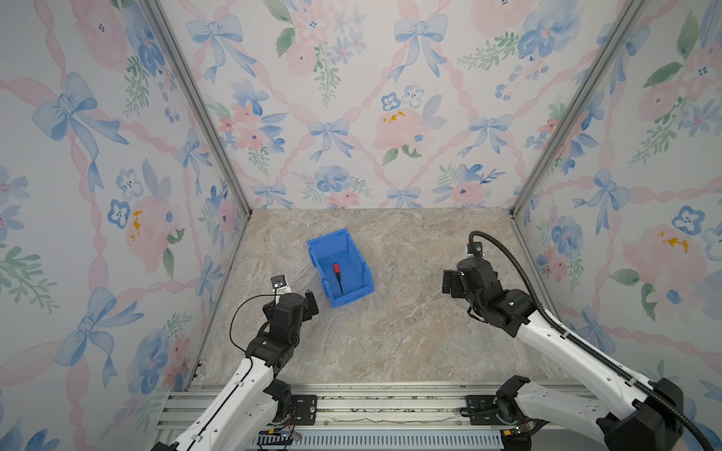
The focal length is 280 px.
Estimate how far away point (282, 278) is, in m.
0.725
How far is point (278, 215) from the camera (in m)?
1.213
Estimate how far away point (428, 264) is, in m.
1.055
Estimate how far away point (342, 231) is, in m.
1.014
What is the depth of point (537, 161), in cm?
105.8
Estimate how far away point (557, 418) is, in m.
0.538
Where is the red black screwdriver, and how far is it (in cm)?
(337, 268), 102.3 cm
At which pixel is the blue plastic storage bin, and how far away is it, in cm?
(339, 246), 105.1 cm
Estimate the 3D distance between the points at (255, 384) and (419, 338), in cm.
52.2
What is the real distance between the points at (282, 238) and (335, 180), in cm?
31.8
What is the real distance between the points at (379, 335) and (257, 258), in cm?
54.7
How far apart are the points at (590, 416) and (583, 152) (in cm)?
76.3
